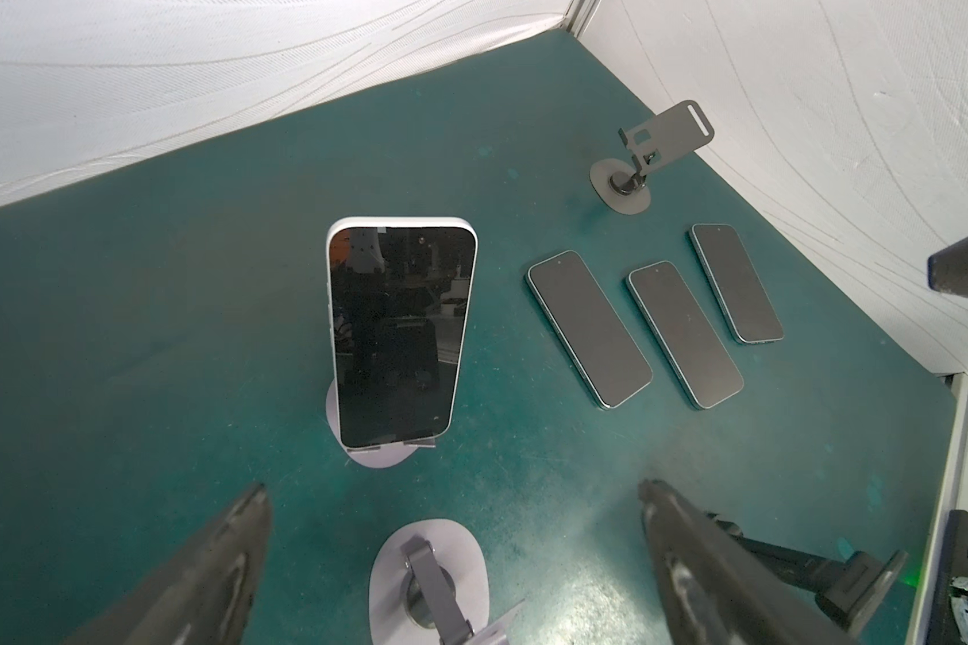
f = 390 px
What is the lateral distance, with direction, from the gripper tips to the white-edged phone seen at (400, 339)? 0.030 metres to the left
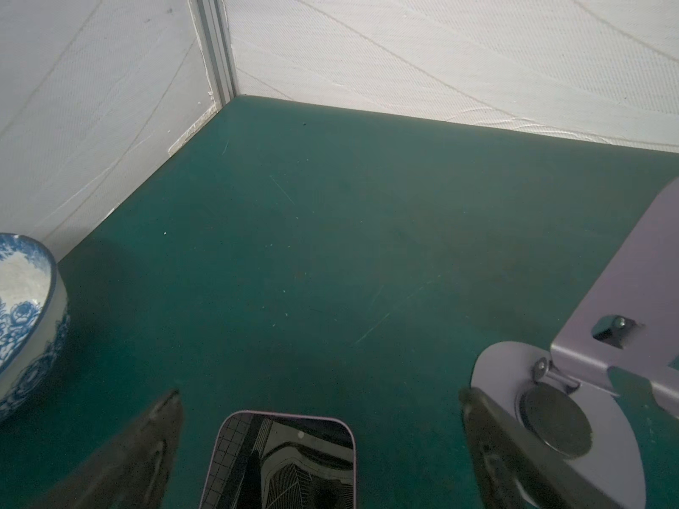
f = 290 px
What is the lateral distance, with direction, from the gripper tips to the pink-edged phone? 0.019 metres to the left
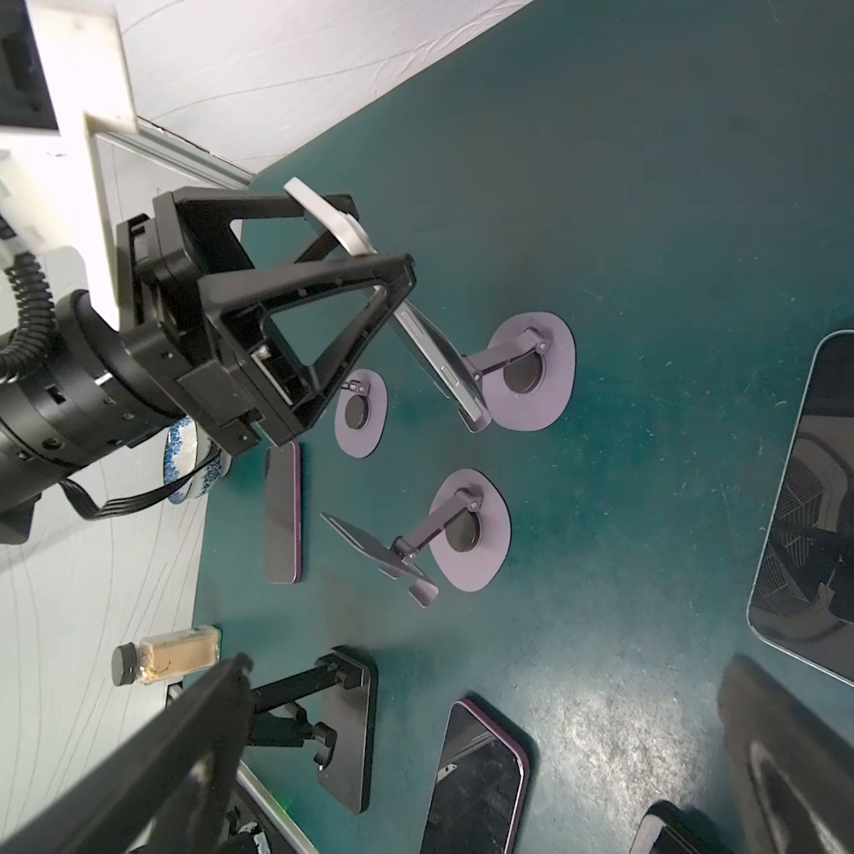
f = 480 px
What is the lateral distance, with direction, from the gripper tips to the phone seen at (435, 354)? 0.023 metres to the left
